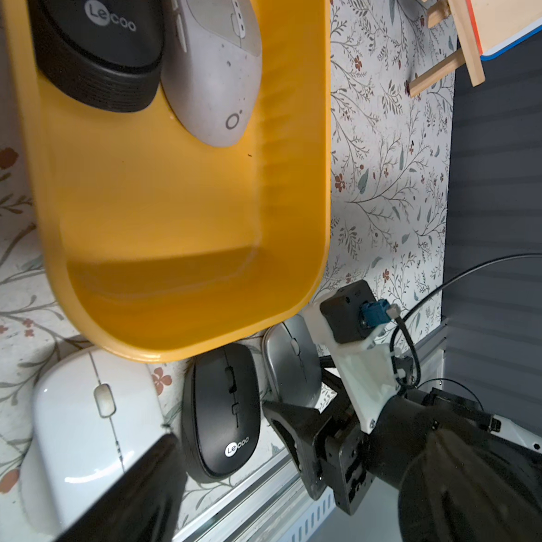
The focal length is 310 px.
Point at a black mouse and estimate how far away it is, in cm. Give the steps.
Location: (221, 390)
Edge pixels: (181, 413), (260, 413)
Span in the image = 260 - 181 = 79 px
Actual span ~ 5.7 cm
Depth = focal length * actual span / span in the image = 310 * 5.7 / 79 = 22.4 cm
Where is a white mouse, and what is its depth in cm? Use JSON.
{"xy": [212, 70], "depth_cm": 17.3}
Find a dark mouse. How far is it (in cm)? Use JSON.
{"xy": [289, 346], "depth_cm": 27.6}
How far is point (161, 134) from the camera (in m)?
0.189
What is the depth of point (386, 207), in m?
0.422
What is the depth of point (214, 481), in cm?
21.7
